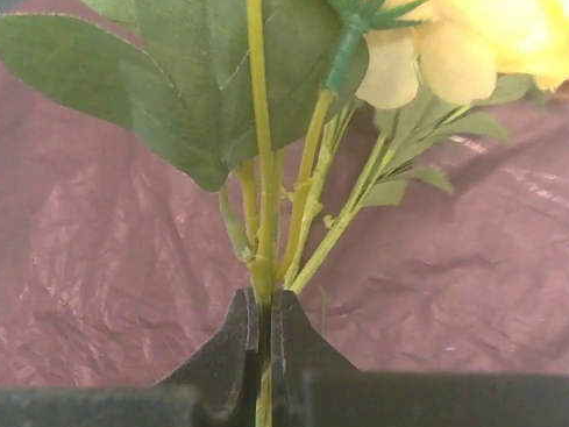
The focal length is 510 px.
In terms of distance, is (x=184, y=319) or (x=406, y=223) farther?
(x=184, y=319)

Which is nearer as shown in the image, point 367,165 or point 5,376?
point 367,165

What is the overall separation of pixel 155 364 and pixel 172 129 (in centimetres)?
24.7

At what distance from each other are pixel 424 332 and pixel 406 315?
13mm

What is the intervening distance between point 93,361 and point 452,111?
0.885 feet

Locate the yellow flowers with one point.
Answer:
(479, 21)

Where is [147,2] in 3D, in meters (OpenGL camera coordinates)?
(-0.028, 0.042, -0.102)

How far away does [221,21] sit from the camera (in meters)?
0.104

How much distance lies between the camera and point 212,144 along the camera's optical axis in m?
0.116

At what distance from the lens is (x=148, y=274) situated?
1.044ft

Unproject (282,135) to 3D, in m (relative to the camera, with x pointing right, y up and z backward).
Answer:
(-0.001, 0.018, -0.117)

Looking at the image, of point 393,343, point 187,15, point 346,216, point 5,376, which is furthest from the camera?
point 5,376

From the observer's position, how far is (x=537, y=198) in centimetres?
27.1

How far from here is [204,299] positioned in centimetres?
31.2

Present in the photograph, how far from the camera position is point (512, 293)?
276 mm

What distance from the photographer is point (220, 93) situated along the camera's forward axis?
11.0cm

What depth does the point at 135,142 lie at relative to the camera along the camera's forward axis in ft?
1.031

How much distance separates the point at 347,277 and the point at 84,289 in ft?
0.568
